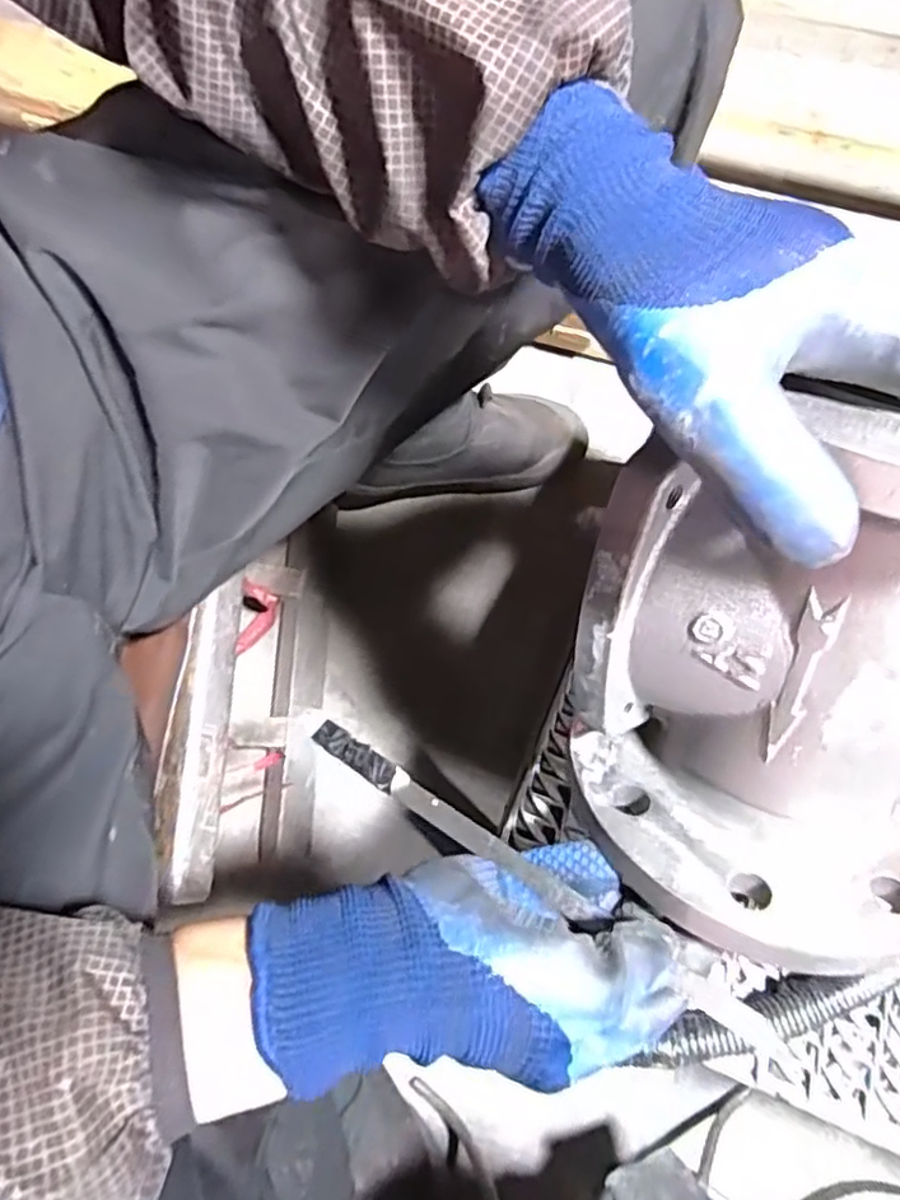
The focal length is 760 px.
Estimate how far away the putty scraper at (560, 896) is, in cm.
34.7
